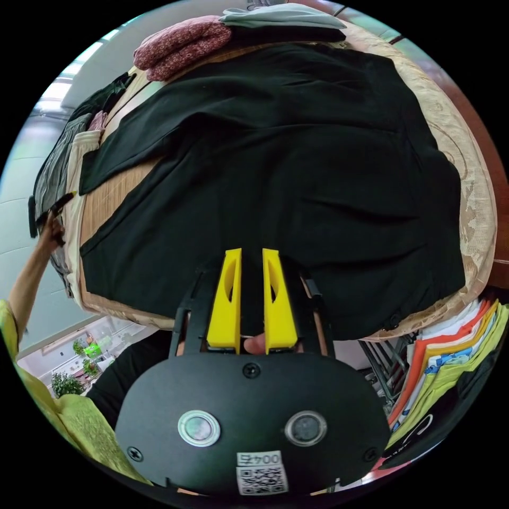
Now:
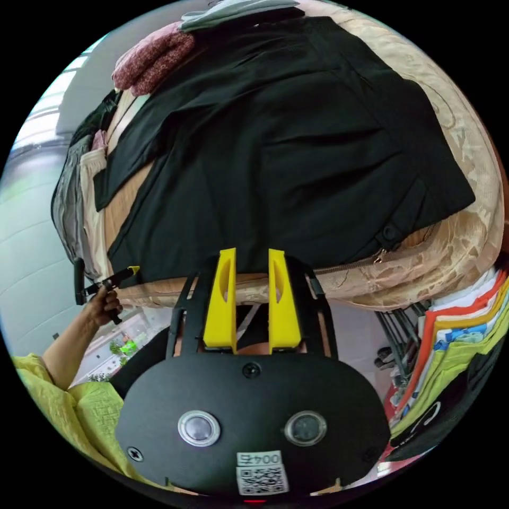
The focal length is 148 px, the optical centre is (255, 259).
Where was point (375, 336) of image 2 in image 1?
[352, 359]
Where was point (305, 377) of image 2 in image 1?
on the gripper
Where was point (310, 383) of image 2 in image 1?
on the gripper
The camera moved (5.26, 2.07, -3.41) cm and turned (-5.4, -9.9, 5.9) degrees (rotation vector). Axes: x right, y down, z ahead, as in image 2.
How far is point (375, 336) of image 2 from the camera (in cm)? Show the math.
In image 1: (352, 359)
Lens distortion: too large to triangulate
Depth by eye ≈ 69.1 cm
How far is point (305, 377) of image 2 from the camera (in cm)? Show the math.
In image 1: it moves with the camera, so can't triangulate
Depth by eye ≈ 4.1 cm
